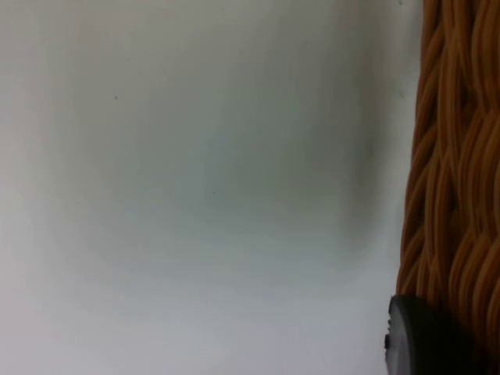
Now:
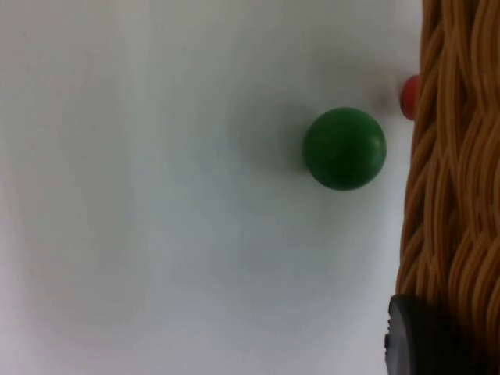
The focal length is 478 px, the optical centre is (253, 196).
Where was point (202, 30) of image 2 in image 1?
[395, 143]
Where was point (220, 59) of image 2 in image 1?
[400, 164]
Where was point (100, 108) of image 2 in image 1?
[326, 178]
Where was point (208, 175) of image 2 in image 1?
[371, 239]
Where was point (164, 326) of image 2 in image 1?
[315, 340]
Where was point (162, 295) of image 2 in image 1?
[321, 316]
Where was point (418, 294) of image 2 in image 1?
on the gripper
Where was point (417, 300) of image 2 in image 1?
on the gripper
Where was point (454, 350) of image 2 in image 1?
on the gripper
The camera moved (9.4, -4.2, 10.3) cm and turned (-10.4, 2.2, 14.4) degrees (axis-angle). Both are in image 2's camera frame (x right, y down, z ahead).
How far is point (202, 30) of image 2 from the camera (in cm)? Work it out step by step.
Match in image 1: (395, 143)
Lens distortion: small
Without the rotation = (395, 143) rotated by (10.4, -2.2, -14.4) degrees = (352, 21)
Disparity in x = 352 - 202 = 150 px
Pixels from centre = 352 - 253 = 99 px
Depth = (focal length · move right - pixels from centre · move ahead) / disparity = (478 · 9.4 - 99 · 10.3) / 150 = (4493.2 - 1019.7) / 150 = 3473.5 / 150 = 23.2 cm
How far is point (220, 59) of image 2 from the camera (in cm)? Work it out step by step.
Match in image 1: (400, 164)
Lens distortion: small
Without the rotation = (400, 164) rotated by (10.4, -2.2, -14.4) degrees = (361, 42)
Disparity in x = 361 - 220 = 141 px
Pixels from centre = 361 - 253 = 108 px
Depth = (focal length · move right - pixels from centre · move ahead) / disparity = (478 · 9.4 - 108 · 10.3) / 141 = (4493.2 - 1112.4) / 141 = 3380.8 / 141 = 24.0 cm
